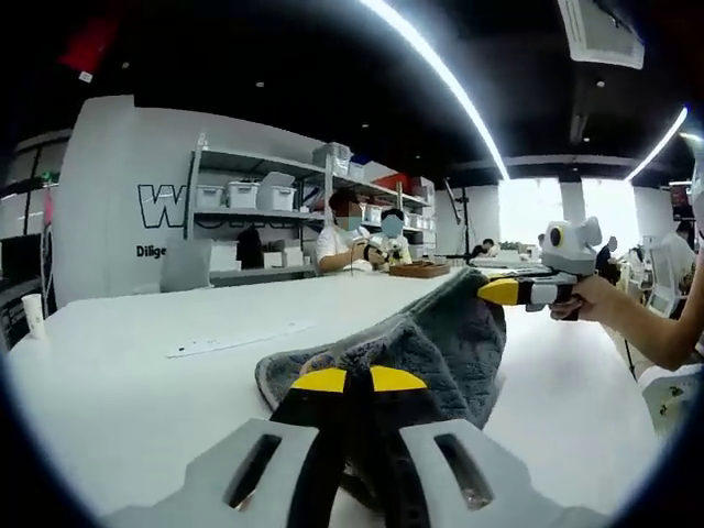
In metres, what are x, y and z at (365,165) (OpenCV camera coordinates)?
(0.211, -2.024, 4.530)

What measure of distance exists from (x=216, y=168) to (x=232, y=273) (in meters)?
1.37

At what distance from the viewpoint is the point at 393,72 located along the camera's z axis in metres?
2.10

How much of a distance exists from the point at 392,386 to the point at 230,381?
0.795 ft

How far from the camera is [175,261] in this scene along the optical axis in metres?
1.53

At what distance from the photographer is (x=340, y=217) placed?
178.5 cm

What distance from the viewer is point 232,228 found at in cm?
271.3

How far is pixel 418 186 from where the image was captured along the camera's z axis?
519.0 cm

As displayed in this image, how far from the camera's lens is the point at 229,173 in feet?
8.13

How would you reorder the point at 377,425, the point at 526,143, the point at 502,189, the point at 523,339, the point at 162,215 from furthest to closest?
the point at 502,189 > the point at 526,143 > the point at 162,215 > the point at 523,339 > the point at 377,425

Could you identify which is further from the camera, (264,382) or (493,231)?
(493,231)

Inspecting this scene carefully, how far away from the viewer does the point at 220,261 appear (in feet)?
7.40

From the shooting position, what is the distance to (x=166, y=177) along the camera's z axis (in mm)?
1969

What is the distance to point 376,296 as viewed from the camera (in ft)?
2.51

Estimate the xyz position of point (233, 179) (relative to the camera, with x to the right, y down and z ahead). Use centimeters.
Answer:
(-155.3, -106.3, 254.1)

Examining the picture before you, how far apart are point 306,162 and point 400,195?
5.973 feet

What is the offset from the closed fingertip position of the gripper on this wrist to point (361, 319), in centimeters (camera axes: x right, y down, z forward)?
(1.6, 7.6, 39.0)

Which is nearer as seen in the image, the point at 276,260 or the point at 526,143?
the point at 276,260

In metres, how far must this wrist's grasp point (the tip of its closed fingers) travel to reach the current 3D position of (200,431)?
0.17

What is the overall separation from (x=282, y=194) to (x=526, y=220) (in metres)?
5.54

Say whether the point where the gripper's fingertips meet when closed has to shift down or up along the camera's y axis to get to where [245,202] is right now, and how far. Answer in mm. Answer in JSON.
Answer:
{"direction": "up", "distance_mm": 659}

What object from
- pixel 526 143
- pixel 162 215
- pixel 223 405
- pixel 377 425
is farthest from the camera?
pixel 526 143

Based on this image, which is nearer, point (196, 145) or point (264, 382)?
point (264, 382)

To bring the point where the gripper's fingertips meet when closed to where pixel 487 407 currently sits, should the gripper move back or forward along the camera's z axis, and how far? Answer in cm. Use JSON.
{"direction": "forward", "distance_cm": 4.2}

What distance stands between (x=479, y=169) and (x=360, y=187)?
3.78m

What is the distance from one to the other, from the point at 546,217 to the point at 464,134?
3.02 m

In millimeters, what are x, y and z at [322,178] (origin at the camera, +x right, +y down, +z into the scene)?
(-469, -1210, 3162)
